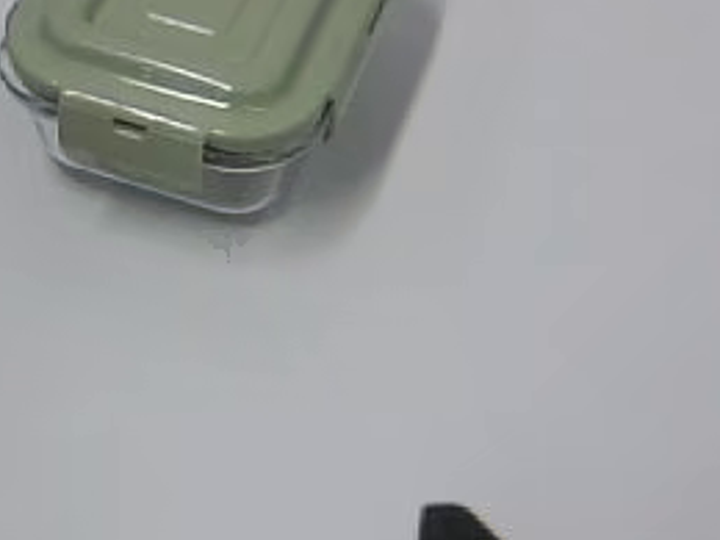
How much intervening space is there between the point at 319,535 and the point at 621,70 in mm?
209

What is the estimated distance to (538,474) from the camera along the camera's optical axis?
38.6cm

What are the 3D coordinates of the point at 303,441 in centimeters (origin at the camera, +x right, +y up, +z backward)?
(-1.6, -4.9, -38.4)

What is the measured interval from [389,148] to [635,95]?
88mm

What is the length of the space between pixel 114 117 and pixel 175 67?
23mm

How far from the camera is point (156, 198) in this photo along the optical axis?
43.2 centimetres

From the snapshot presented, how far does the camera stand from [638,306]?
0.426 meters

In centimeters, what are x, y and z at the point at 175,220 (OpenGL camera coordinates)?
(-5.8, 1.6, -42.8)

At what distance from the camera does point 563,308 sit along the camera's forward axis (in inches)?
16.62

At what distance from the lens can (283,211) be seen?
1.426ft

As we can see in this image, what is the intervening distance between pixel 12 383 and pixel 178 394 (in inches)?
1.92

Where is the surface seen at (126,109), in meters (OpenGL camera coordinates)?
(-0.066, 0.046, -0.382)

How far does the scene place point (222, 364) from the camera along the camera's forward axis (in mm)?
398

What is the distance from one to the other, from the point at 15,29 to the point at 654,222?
0.208 metres

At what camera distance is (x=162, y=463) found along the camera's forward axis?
37.5 centimetres

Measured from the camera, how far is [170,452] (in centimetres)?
37.8

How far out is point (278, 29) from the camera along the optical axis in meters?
0.402

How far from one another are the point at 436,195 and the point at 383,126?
0.111 feet
